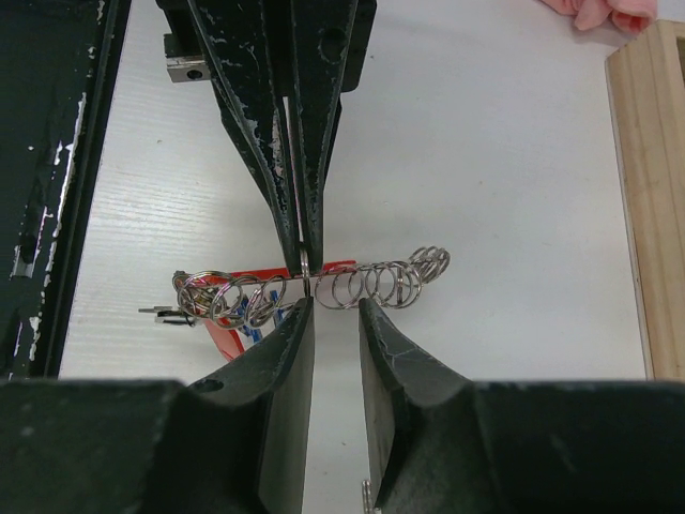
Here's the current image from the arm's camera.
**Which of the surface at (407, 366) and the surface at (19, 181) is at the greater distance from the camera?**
The surface at (19, 181)

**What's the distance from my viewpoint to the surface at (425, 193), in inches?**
12.1 inches

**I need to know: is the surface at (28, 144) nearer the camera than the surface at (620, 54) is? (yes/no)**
Yes

